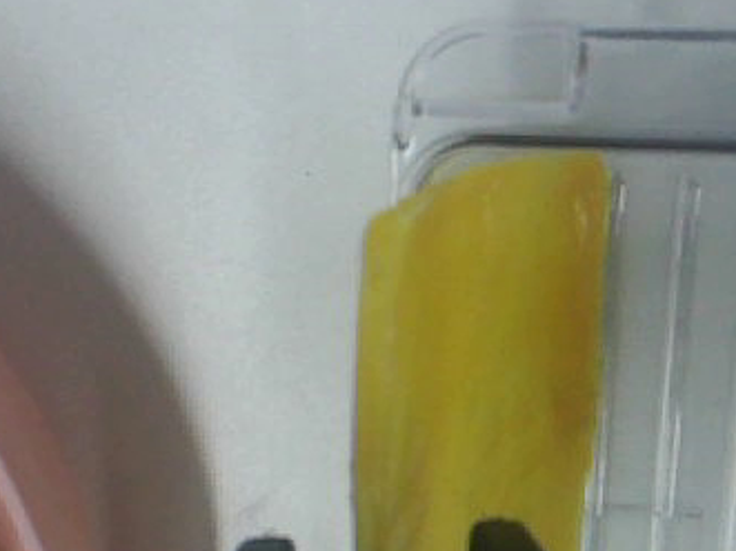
The point at x=572, y=127 — depth? Write numbers in words.
Answer:
One hundred seventy-two millimetres
The point at x=21, y=67 — depth? Write numbers in words.
Answer:
One hundred eighty-five millimetres
The point at x=227, y=423 — depth? Write numbers in words.
Answer:
One hundred ninety-one millimetres
The point at x=592, y=307 — depth? Write numbers in words.
Answer:
One hundred seventy-two millimetres
The point at x=323, y=247 — depth? Write numbers in words.
Answer:
One hundred eighty-two millimetres
The point at x=92, y=474 — depth? Write numbers in words.
Answer:
One hundred ninety-seven millimetres
Distance of the point at x=659, y=238 from the lens? Write numbers in words.
Answer:
One hundred seventy-four millimetres
What's the length of the vector from the point at x=592, y=307 to the point at x=572, y=127? Write numbers in words.
Answer:
Twenty-eight millimetres
